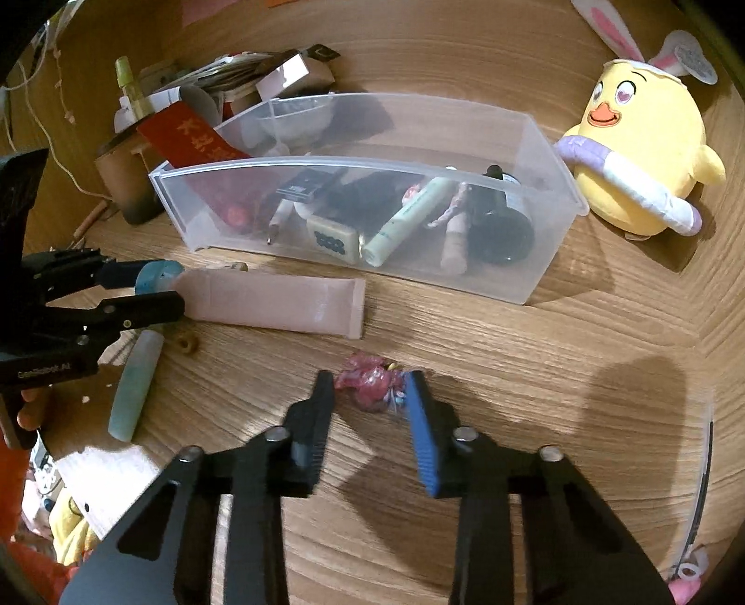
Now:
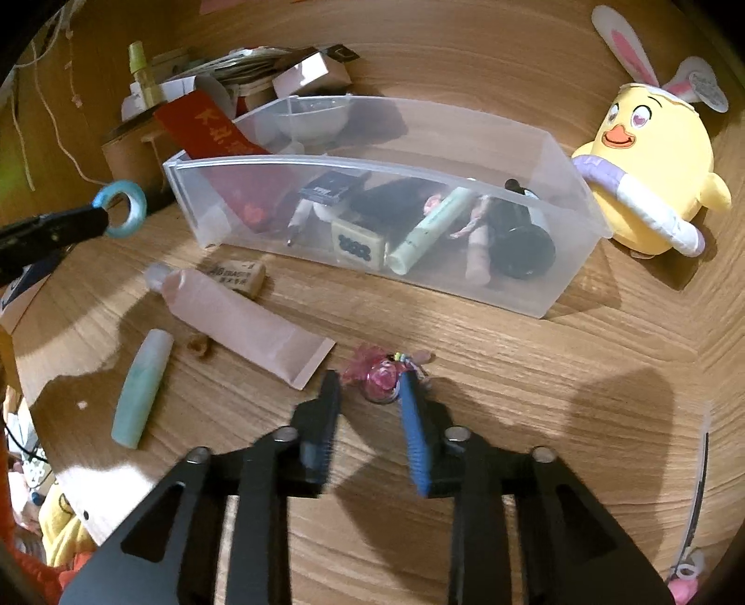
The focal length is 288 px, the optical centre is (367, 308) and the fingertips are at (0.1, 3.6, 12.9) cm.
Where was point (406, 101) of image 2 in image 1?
[387, 95]
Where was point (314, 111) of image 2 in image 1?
[297, 112]
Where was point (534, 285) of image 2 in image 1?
[514, 270]
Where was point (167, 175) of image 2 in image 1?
[153, 185]
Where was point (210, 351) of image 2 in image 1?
[197, 348]
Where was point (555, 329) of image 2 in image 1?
[539, 315]
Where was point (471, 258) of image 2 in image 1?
[447, 247]
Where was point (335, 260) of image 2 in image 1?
[313, 256]
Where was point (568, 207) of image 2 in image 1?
[546, 189]
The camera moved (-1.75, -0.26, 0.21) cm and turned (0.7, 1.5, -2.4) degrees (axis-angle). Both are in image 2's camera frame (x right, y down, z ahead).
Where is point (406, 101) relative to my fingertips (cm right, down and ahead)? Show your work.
In image 1: (387, 95)
Lens distortion: too large to triangulate
Depth by eye ≈ 20.3 cm
Right of the camera ≈ 3.4 cm
Down from the camera ≈ -18.2 cm
Offset = (right, down, depth) - fingertips = (3.4, -18.2, 20.3) - (0.1, 3.6, 12.9) = (3.3, -21.8, 7.4) cm
Is that point where the fingertips would close? no
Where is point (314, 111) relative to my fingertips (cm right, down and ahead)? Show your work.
In image 1: (297, 112)
Lens distortion: too large to triangulate
Depth by eye ≈ 23.3 cm
Right of the camera ≈ -5.2 cm
Down from the camera ≈ -19.6 cm
Offset = (right, down, depth) - fingertips = (-5.2, -19.6, 23.3) - (0.1, 3.6, 12.9) = (-5.3, -23.2, 10.4) cm
Is that point where the fingertips would close? no
